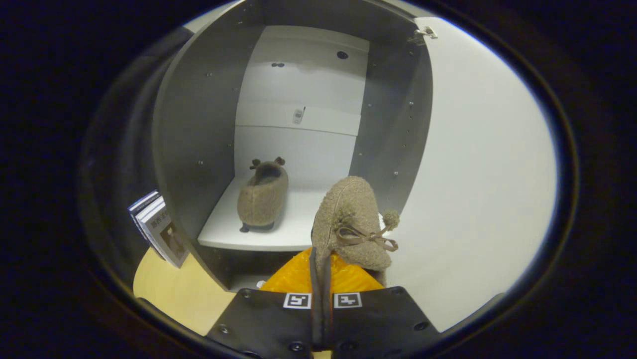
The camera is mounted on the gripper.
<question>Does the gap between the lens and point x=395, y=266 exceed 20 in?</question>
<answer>no</answer>
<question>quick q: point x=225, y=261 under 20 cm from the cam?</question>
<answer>no</answer>
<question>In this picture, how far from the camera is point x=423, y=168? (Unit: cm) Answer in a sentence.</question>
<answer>The distance from the camera to point x=423, y=168 is 22.2 cm.</answer>
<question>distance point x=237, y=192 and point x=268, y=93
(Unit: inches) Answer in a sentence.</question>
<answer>A straight line from point x=237, y=192 to point x=268, y=93 would be 11.7 in long.</answer>
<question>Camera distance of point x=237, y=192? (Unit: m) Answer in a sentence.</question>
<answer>The camera sees point x=237, y=192 at a depth of 0.326 m.</answer>
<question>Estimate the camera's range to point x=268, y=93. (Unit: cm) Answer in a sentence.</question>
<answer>The distance between the lens and point x=268, y=93 is 34.7 cm.</answer>
